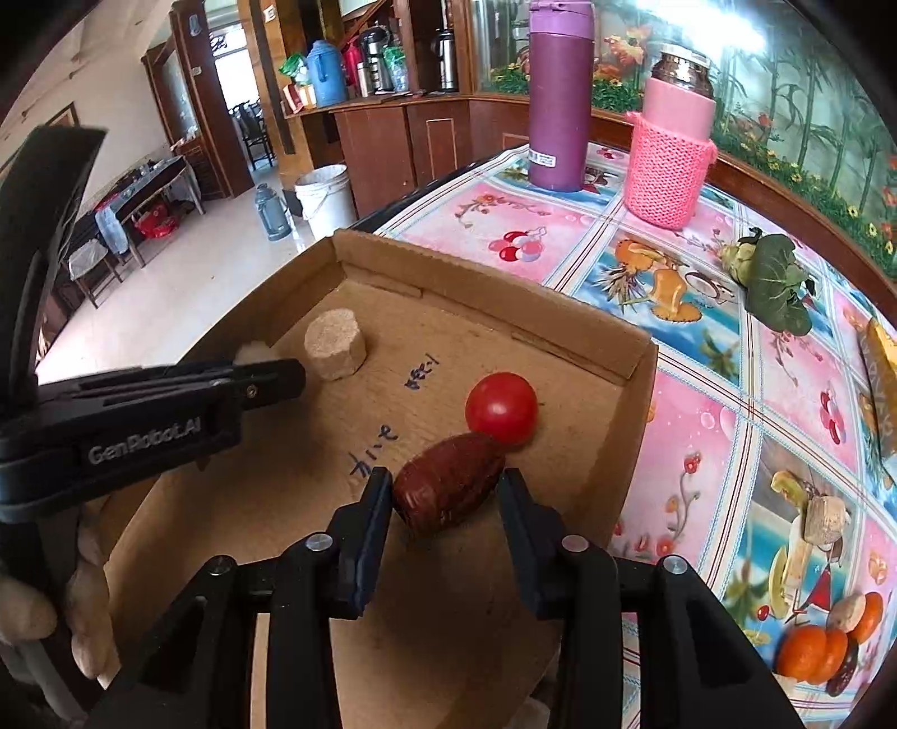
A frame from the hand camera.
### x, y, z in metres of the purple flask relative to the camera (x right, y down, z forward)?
(0.120, -0.251, 0.243)

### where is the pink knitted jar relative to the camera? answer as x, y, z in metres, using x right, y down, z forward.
(0.195, -0.192, 0.205)

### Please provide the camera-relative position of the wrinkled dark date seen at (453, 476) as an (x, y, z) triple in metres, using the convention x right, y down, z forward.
(0.003, 0.031, 0.116)

